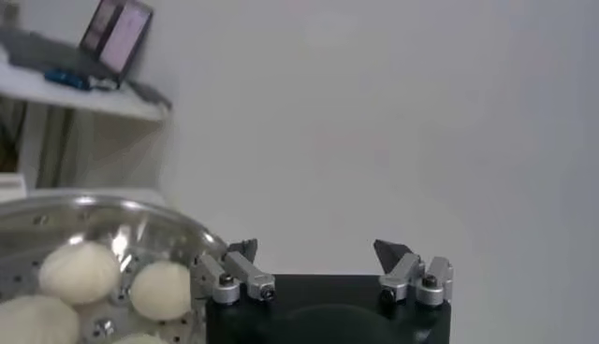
Query: What's the distance from my viewpoint to the point at (x=27, y=203)? [centimetres] Number only.
Result: 33.7
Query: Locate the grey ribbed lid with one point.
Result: can't see any grey ribbed lid
